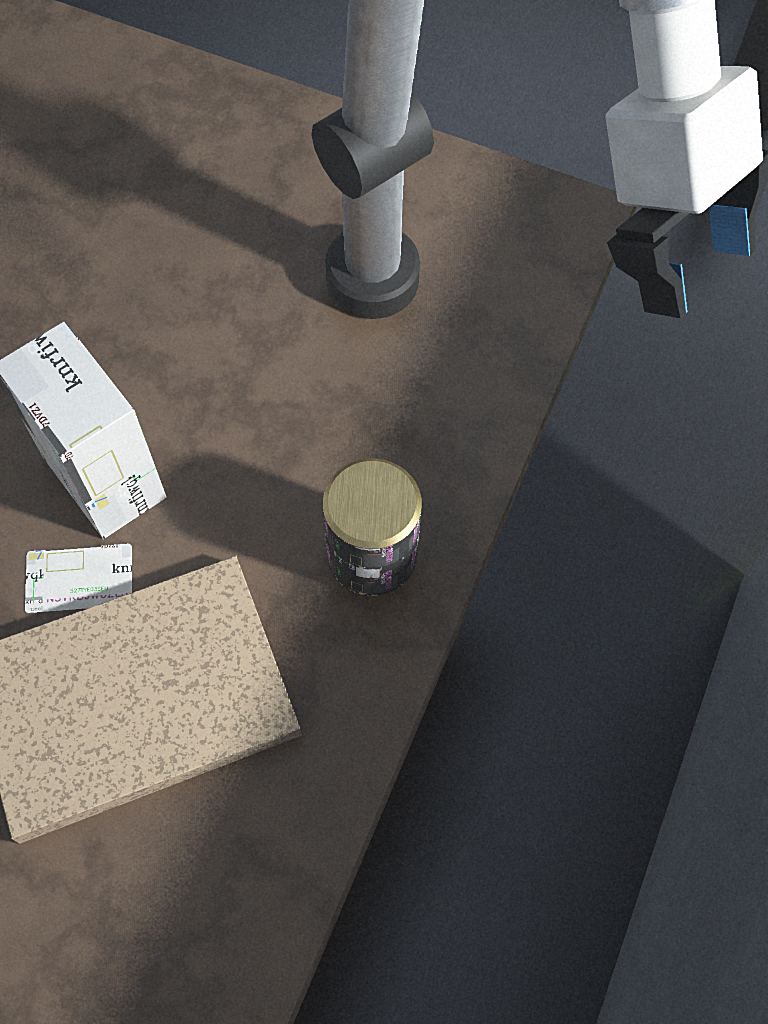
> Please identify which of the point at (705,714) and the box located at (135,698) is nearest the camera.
the box located at (135,698)
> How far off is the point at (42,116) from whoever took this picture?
119.6 centimetres
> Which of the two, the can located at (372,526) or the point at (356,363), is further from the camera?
the point at (356,363)
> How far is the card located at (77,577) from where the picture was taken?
100.3 centimetres
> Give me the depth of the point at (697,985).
109.6 centimetres
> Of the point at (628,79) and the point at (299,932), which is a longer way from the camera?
the point at (628,79)
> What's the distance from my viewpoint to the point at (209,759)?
92.0 centimetres
